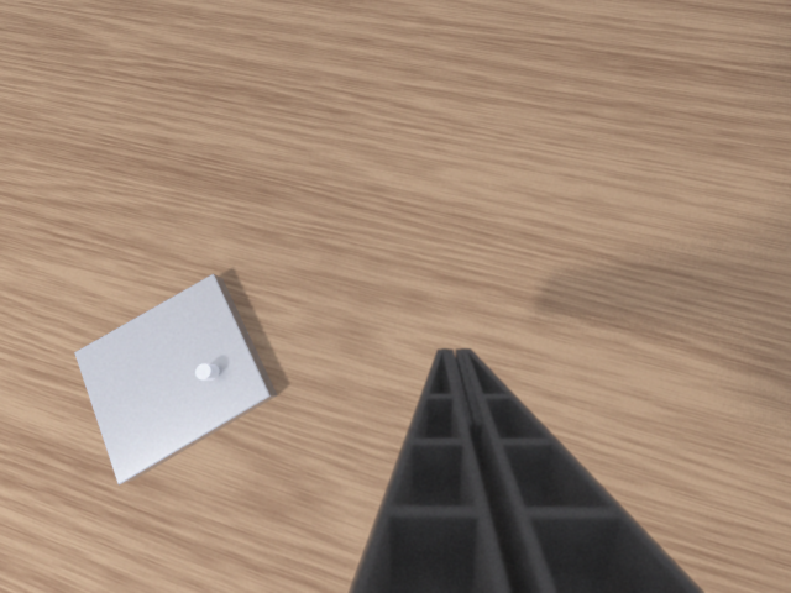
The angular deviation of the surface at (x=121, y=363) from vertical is 90°.
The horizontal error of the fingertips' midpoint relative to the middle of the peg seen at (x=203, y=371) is 10 centimeters.
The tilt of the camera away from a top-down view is 14°.
